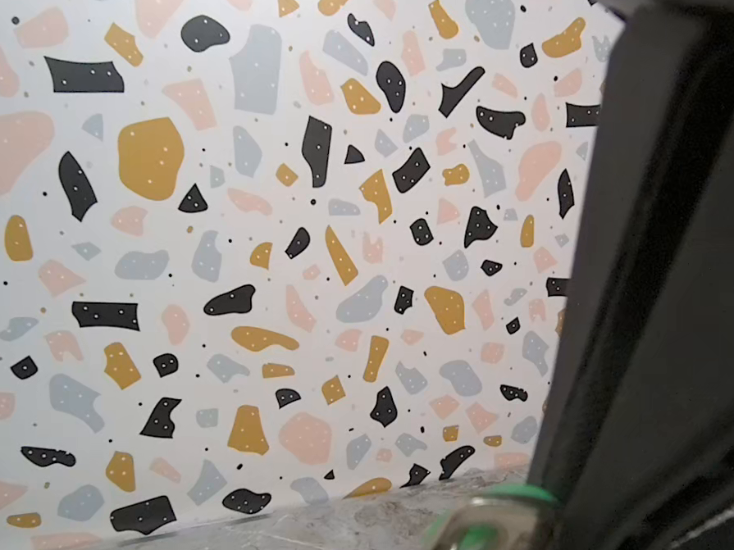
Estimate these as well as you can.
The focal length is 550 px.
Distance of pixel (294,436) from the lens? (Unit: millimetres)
Around 593 millimetres
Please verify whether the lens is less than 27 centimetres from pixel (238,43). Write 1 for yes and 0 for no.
0
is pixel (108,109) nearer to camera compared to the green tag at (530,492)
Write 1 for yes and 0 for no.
0
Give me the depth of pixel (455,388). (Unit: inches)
Around 25.3 inches
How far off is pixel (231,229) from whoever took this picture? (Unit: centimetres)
Around 55.8 centimetres
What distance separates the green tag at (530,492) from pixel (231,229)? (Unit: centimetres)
Around 51.3 centimetres
